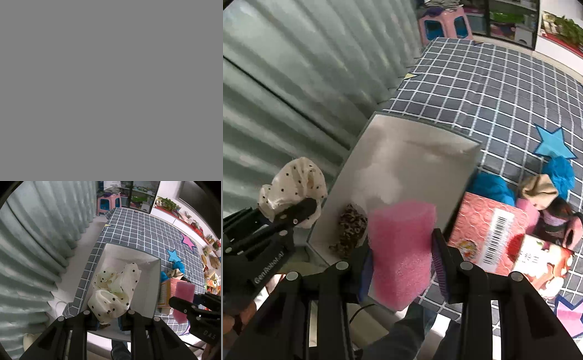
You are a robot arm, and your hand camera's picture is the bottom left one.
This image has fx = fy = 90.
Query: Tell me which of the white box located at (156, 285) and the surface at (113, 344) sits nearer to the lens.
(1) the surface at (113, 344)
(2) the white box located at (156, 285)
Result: 2
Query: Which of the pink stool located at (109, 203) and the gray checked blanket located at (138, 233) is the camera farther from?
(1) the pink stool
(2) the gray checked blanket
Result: 1
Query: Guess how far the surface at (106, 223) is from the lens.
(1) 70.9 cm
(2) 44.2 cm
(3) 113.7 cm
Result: 2
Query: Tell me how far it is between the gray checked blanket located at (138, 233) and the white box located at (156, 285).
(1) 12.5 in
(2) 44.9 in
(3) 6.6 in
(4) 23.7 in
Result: 1
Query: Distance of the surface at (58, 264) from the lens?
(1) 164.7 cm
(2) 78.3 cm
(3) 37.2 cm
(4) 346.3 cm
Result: 2
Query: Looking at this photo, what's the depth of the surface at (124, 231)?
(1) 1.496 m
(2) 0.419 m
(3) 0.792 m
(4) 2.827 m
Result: 2
